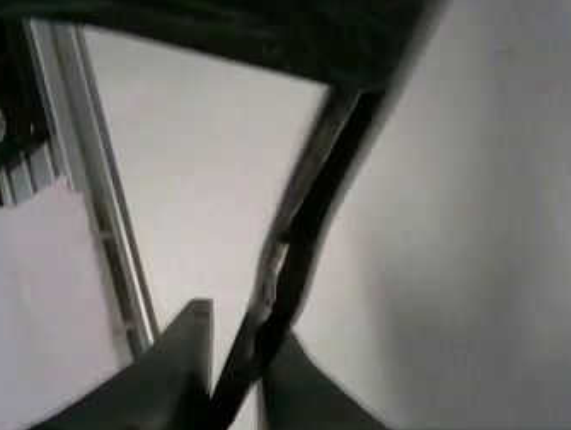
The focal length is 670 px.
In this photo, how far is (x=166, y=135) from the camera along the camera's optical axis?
1.013ft

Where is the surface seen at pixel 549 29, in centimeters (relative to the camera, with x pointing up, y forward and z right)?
(5.0, 18.5, 7.2)

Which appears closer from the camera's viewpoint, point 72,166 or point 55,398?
point 72,166

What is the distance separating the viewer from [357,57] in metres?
0.067

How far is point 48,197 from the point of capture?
387 mm

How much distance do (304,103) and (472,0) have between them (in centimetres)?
7.2

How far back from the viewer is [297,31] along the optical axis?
0.213 feet

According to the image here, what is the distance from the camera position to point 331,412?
0.275ft

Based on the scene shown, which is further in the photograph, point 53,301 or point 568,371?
point 53,301

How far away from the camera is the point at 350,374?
0.808 ft

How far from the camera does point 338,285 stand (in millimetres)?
246

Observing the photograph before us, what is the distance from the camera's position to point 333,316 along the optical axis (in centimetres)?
25.0

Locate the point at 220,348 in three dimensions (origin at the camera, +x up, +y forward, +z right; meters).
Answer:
(-0.060, 0.296, -0.029)

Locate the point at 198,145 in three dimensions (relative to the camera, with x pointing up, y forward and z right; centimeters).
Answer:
(3.0, 29.3, -3.8)

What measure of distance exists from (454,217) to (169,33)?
0.529 feet

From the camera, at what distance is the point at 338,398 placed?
0.090 m

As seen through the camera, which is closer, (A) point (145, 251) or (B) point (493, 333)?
(B) point (493, 333)

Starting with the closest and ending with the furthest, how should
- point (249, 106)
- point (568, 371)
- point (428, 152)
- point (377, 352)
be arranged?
point (568, 371) → point (428, 152) → point (377, 352) → point (249, 106)

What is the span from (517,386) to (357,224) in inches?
2.96

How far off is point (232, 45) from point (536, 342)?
0.532 feet

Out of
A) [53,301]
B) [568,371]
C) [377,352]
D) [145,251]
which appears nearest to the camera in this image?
[568,371]

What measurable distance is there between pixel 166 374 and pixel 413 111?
0.476ft

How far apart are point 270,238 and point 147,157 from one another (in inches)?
3.44
